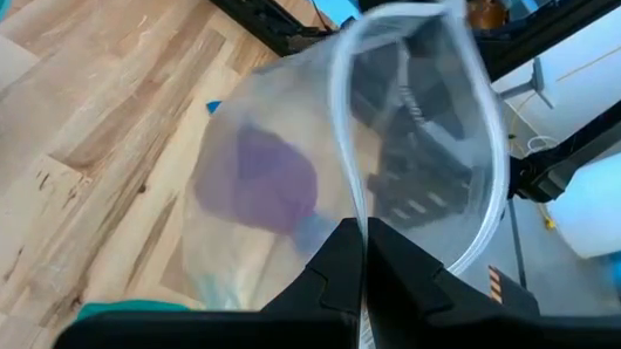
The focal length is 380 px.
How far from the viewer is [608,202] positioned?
8.714 ft

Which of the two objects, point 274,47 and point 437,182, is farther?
point 274,47

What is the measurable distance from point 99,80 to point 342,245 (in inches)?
14.46

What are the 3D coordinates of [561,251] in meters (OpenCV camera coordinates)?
(1.904, 0.581, 2.831)

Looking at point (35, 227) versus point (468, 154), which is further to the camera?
point (35, 227)

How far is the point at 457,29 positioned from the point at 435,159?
0.046m

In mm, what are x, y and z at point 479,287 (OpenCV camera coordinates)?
(847, 565, 1884)

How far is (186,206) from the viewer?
1.214ft

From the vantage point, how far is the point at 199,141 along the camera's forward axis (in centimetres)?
40.9

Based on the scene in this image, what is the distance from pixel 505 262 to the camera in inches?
84.98

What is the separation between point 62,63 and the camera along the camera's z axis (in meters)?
0.348

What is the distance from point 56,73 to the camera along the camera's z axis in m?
0.342

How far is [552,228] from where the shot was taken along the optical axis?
2865 millimetres

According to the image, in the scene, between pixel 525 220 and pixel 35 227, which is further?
pixel 525 220

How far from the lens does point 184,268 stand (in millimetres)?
345

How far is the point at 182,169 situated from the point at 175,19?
200 mm

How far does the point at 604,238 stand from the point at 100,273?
3314 mm
